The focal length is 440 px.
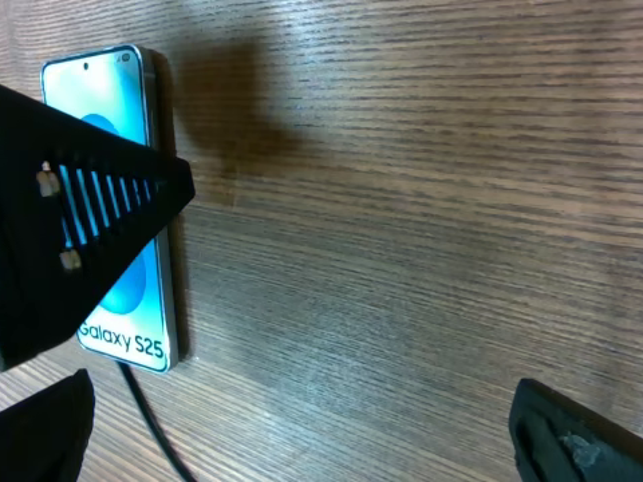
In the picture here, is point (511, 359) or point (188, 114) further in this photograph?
point (188, 114)

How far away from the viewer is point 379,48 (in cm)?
13.3

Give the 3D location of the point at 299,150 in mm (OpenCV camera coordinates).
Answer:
(-8, -32, 153)

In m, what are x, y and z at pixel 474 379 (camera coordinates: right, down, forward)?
(0.048, 0.044, 0.139)

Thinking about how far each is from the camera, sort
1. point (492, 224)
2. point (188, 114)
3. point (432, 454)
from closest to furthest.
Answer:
point (492, 224), point (432, 454), point (188, 114)

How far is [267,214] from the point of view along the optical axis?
164mm

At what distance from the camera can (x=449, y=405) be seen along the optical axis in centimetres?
14.4

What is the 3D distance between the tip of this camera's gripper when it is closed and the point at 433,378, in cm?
6.6

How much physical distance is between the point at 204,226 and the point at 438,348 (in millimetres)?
104

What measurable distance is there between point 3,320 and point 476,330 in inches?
5.09

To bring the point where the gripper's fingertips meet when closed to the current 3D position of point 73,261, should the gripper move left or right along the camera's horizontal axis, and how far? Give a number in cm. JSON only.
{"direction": "left", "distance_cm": 6.4}

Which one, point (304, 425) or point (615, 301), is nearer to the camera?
point (615, 301)

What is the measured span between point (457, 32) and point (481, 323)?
0.085 meters

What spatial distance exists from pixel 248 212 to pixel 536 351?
0.356ft

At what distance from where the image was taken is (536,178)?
0.392ft

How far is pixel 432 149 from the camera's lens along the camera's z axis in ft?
0.430

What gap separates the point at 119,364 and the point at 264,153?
0.491 feet

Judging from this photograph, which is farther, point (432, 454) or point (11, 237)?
point (432, 454)

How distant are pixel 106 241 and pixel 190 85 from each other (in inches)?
3.03

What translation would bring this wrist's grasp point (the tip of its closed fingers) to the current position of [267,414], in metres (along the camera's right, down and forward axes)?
(-0.019, 0.040, 0.090)

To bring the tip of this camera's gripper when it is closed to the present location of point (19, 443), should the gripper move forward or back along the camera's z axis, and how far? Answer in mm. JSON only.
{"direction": "back", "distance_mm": 26}

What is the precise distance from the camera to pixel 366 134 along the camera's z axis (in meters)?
0.140

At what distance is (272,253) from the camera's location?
16.7 centimetres

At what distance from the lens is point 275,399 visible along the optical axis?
0.181 m

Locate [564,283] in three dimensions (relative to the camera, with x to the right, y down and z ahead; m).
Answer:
(0.066, 0.012, 0.121)

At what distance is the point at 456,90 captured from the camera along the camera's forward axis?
125 millimetres

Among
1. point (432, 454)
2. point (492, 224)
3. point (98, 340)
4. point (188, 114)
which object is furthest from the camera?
point (98, 340)
